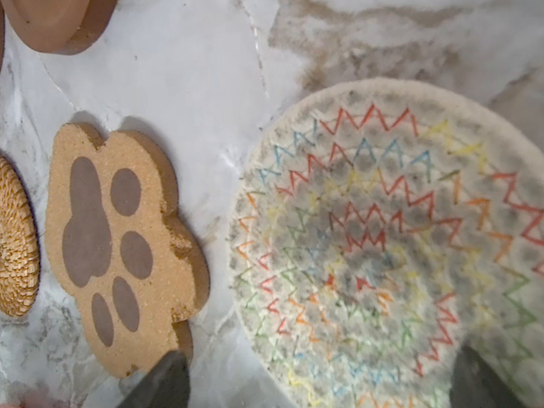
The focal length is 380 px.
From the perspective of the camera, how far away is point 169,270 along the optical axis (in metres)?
0.165

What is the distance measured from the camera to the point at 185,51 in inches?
5.71

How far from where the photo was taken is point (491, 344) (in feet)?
0.292

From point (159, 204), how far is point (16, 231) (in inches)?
6.13

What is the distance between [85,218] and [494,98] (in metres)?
0.189

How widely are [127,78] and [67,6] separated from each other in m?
0.040

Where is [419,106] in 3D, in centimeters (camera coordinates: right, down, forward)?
(3.6, -2.2, 8.7)

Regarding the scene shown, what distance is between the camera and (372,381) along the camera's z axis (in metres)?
0.114

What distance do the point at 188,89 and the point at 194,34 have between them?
0.064ft

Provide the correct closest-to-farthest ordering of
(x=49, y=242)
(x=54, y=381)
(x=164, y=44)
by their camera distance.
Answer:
(x=164, y=44) → (x=49, y=242) → (x=54, y=381)

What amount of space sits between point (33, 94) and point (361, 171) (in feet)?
0.703

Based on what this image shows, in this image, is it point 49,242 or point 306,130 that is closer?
point 306,130

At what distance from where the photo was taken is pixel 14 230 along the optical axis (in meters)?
0.267

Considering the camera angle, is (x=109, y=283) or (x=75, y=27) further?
(x=109, y=283)

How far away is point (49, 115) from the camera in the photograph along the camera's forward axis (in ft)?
0.737

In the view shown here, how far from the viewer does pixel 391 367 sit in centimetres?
10.9

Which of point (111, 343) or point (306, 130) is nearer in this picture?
point (306, 130)

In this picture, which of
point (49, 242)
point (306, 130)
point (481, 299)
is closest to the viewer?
point (481, 299)

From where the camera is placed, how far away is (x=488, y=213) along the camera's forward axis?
8.2 cm

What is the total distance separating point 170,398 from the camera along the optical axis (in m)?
0.094

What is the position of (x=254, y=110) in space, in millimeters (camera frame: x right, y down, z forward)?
(-5, -30, 129)

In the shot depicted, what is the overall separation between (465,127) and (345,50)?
0.041 m

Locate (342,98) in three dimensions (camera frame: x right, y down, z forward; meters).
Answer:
(0.019, -0.027, 0.099)
